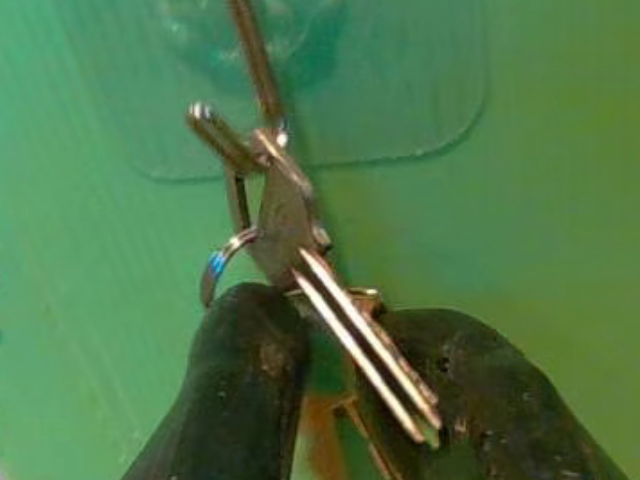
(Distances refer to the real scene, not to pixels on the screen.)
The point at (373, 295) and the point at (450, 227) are 0.015 m apart.
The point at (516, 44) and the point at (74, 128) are 0.069 m apart.
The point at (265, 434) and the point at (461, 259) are 0.049 m apart.
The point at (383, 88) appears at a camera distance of 0.100 m.
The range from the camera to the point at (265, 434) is 0.069 m.
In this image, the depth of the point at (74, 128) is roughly 0.118 m.
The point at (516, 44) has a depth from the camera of 0.094 m.
